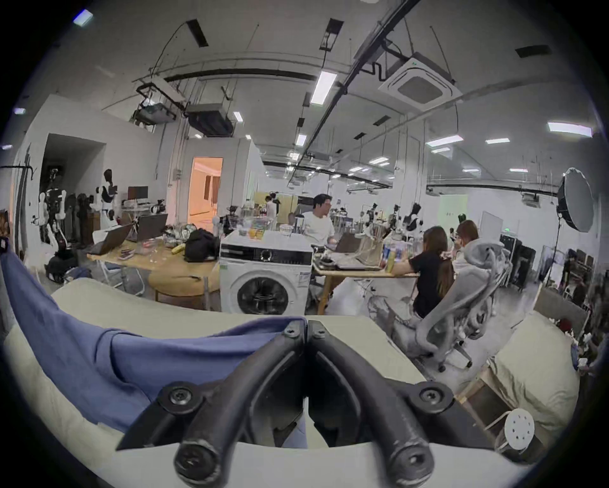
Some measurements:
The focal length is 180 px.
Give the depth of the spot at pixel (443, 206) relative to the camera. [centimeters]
I'd estimate 382.3 cm.

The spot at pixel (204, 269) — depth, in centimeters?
The spot at pixel (204, 269) sits about 87.4 cm away.

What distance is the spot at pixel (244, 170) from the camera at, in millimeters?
5346 mm.

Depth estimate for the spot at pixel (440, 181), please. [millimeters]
The depth is 6971 mm.

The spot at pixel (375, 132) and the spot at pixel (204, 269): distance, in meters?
Roughly 8.982 m.

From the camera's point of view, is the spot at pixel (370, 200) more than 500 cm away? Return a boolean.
True

